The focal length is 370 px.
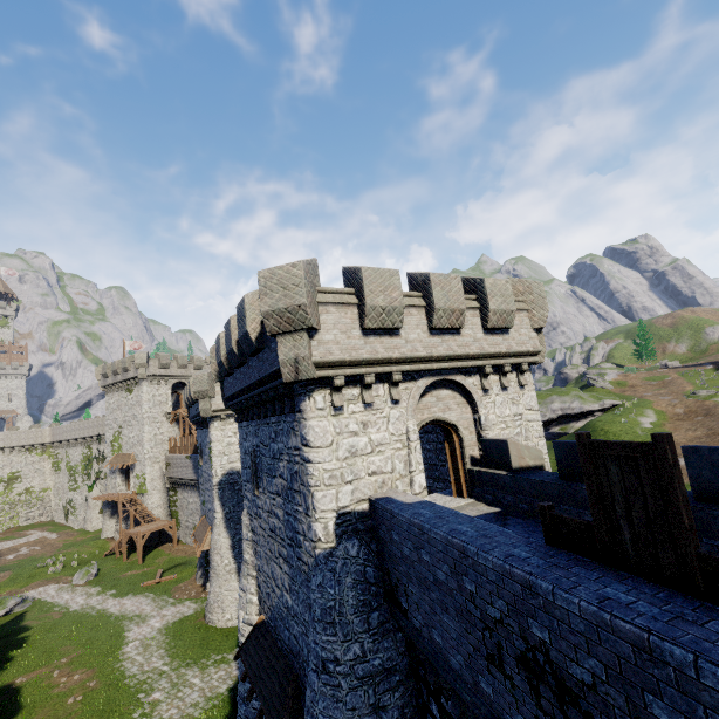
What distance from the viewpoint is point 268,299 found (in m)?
10.1

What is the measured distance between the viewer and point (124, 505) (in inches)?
1899

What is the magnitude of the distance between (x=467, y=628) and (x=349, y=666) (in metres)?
4.48

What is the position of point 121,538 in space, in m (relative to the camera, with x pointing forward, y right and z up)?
(41.40, -26.22, -19.66)

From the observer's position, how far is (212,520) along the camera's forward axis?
92.0 feet

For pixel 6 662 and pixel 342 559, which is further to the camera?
pixel 6 662

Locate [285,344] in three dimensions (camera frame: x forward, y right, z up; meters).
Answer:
(10.15, -2.01, 0.40)

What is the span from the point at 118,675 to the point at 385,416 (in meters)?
23.8

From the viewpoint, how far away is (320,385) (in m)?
10.7

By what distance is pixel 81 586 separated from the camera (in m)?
35.5

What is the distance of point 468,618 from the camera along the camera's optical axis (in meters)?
6.35

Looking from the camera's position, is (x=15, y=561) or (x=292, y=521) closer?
(x=292, y=521)

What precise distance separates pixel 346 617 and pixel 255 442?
25.8ft

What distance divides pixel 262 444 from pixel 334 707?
8061 millimetres

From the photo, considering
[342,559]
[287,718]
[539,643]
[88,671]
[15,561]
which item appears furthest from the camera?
[15,561]

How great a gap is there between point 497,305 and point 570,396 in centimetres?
5072

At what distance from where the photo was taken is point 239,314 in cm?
1260

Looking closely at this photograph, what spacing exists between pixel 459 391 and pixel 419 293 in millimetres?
3868

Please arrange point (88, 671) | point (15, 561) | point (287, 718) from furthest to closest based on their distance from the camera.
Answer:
point (15, 561) > point (88, 671) > point (287, 718)

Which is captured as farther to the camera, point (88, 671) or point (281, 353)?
point (88, 671)

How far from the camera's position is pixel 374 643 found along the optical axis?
31.0 feet

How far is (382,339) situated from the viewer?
1137cm

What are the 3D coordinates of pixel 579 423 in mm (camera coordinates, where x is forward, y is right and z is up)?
(54090, 31506, -9154)
